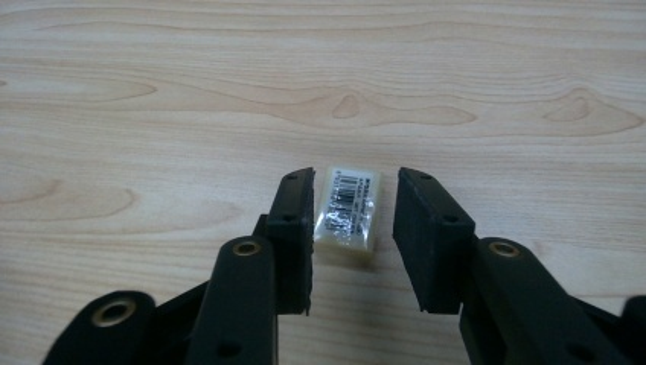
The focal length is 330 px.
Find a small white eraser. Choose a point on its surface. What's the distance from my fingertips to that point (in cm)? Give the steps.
Where the fingertips would meet: at (348, 201), depth ≈ 11.2 cm
Small white eraser: at (346, 218), depth ≈ 11.9 cm
Ahead = object depth - fingertip depth = 11.9 - 11.2 = 0.7 cm
Right of the fingertips ≈ 0.0 cm
Down from the fingertips ≈ 0.6 cm
Straight-line distance = √(ahead² + right² + down²) = √(0.7² + 0.0² + 0.6²) = 0.9 cm
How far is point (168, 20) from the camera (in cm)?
20.5
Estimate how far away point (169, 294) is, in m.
0.126
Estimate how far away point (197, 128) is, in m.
0.163
